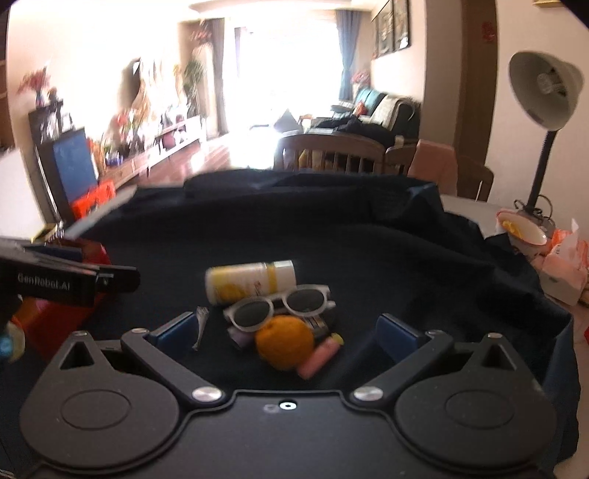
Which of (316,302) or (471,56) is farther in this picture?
(471,56)

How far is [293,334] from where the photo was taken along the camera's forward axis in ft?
0.787

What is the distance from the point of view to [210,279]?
0.315 m

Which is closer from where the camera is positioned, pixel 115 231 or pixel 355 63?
pixel 115 231

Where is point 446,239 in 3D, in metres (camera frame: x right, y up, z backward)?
(0.232, 0.020, -0.358)

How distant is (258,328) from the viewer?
0.283 meters

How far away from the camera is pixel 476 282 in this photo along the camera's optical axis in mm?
291

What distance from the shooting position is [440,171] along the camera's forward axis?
34.59 inches

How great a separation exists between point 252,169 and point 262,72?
14.992 ft

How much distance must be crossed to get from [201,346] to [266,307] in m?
0.087

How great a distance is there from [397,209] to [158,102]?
12.869 feet

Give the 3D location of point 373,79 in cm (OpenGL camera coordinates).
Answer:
(129.8, 266.1, -346.7)

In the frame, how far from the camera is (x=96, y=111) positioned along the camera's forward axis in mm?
2158

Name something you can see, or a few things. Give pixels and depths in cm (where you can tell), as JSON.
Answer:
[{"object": "pink tube", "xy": [318, 356], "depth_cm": 25.6}, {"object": "clipper", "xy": [201, 328]}, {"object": "bottle", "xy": [250, 280], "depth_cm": 31.7}]

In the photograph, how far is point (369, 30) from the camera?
3129mm

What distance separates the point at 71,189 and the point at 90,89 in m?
1.250

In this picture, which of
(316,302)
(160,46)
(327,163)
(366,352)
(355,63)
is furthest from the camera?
(355,63)

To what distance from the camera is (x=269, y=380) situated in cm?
24.9
